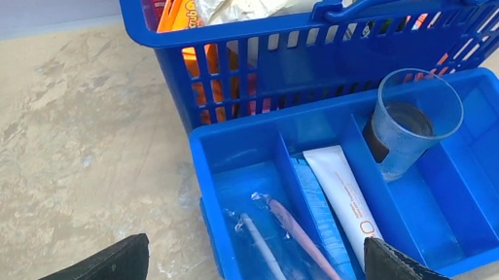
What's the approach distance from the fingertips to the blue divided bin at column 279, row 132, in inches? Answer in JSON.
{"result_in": 8.5}
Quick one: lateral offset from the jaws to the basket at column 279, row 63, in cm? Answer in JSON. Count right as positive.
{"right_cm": 1.3}
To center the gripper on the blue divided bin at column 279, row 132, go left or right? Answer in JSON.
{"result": "right"}
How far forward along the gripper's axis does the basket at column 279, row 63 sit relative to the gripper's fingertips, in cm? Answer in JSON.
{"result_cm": 20.8}
